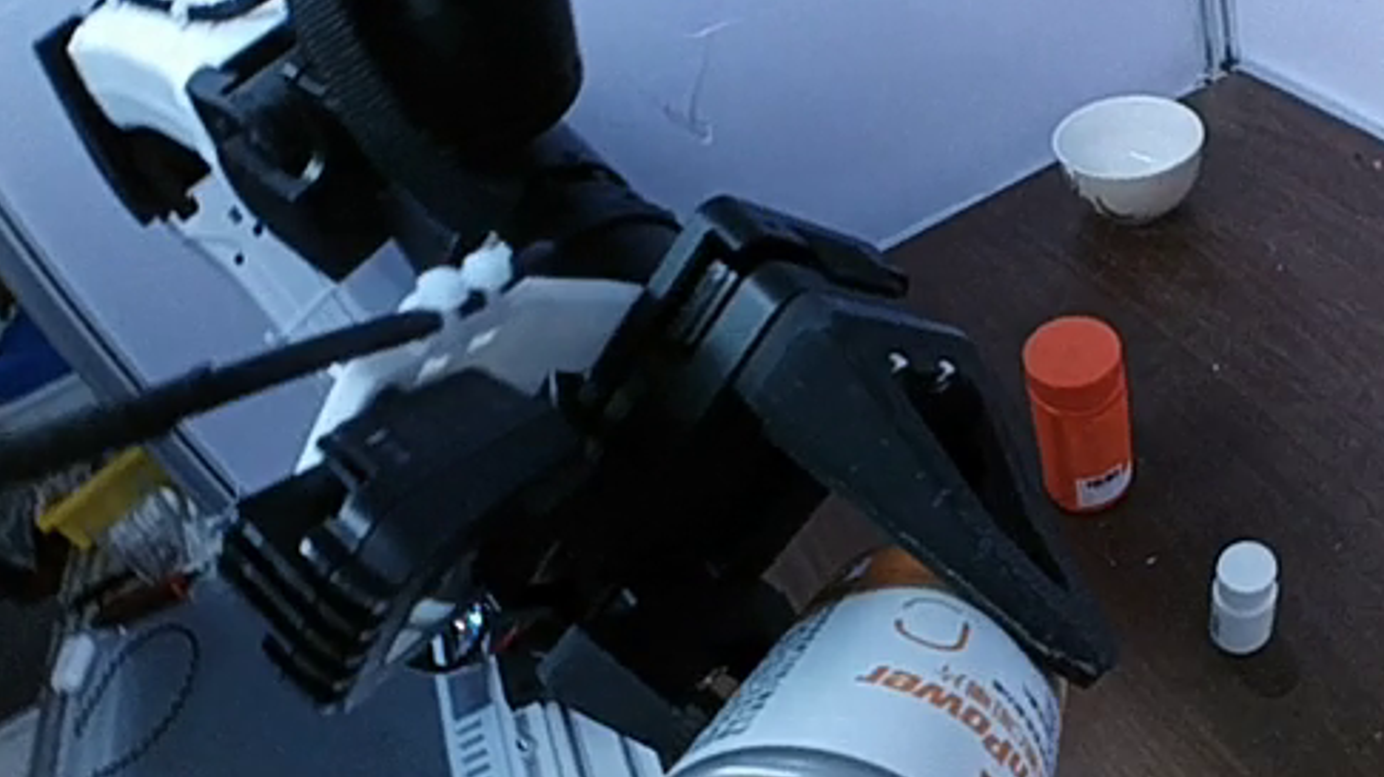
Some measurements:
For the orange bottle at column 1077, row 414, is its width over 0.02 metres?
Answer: Yes
